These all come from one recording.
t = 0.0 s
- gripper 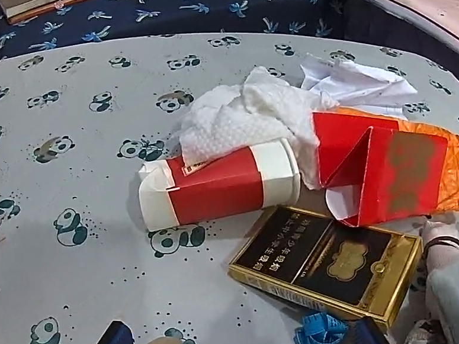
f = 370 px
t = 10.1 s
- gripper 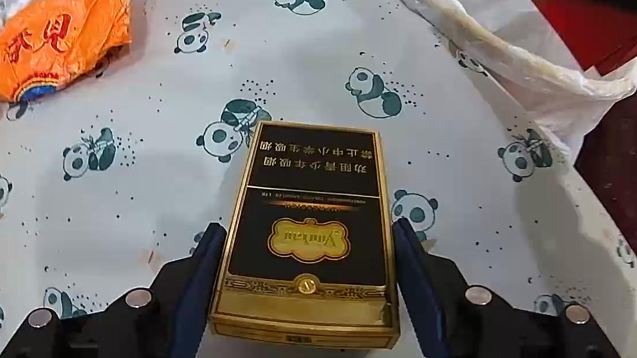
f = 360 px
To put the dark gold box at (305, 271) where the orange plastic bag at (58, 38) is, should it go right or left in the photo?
left

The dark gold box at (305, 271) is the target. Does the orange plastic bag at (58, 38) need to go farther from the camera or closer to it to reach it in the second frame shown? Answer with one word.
closer

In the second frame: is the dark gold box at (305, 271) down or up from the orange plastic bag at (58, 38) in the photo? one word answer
down

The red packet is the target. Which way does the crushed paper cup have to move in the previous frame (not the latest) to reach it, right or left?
right

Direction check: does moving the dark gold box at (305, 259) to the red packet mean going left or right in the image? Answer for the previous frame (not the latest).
right

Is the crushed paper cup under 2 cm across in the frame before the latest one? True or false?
False.

